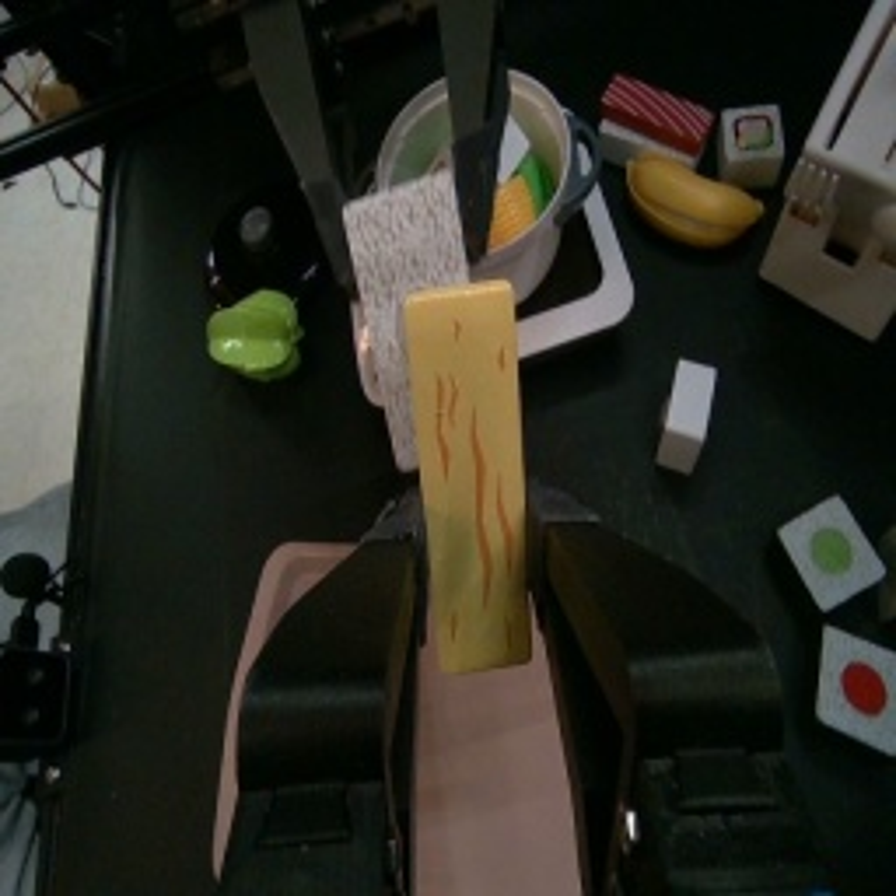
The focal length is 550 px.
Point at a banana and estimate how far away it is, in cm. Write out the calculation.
Location: (687, 208)
Endpoints: (628, 178), (743, 229)
Size in pixels = √((743 - 628)² + (229 - 178)²) = 126 px
Real size ≈ 8.3 cm
Distance = focal length · real size / size in pixels = 550 · 8.3 / 126 = 36.2 cm
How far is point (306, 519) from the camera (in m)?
0.376
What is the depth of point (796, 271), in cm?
34.9
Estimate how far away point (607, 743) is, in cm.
10.5
